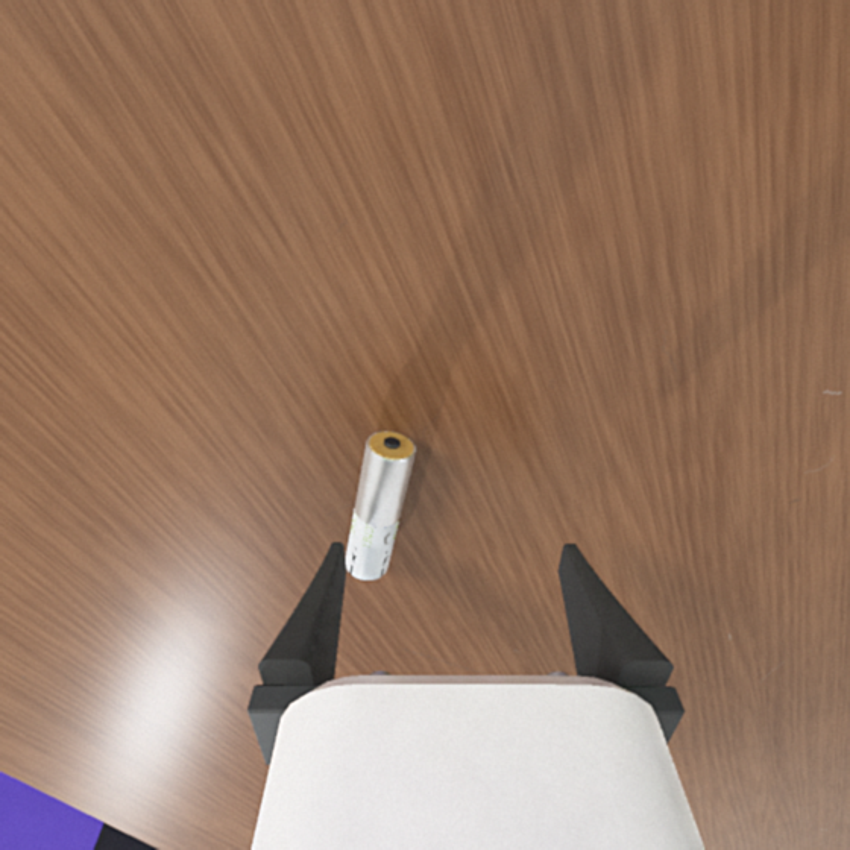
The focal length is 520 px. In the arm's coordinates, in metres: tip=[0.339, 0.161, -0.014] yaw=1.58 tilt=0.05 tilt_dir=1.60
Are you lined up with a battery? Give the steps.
Battery: at (378, 503)
Going straight down, the gripper lands at: (446, 507)
Gap right in the picture ≈ -0.022 m
Gap up in the picture ≈ 0.016 m
Picture right, in the arm's axes = (cos(yaw), sin(yaw)) = (cos(1.58), sin(1.58)) = (-0.009, 1.000)
Picture up, in the arm's axes = (-sin(yaw), cos(yaw)) = (-1.000, -0.009)
Move = gap right × picture right + gap up × picture up = -0.022 × (-0.009, 1.000) + 0.016 × (-1.000, -0.009) = (-0.016, -0.022) m
New position = tip + move = (0.339, 0.161) + (-0.016, -0.022) = (0.323, 0.139) m
Distance to move = √((-0.016)² + (-0.022)²) = 0.027 m
Lined up (within 0.02 m)? 0.027 ≥ 0.02, so no
